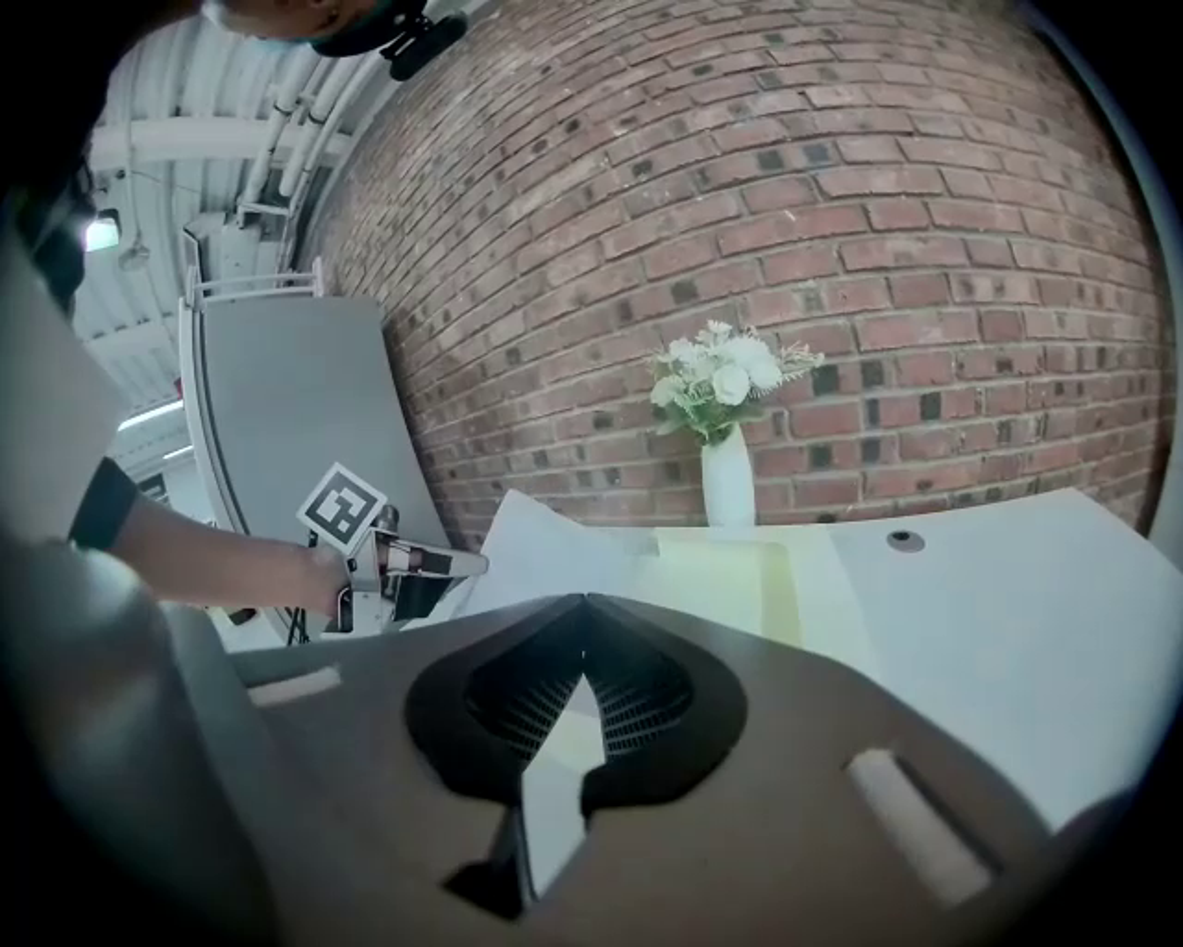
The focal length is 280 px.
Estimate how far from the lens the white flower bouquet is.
0.273 metres from the camera.
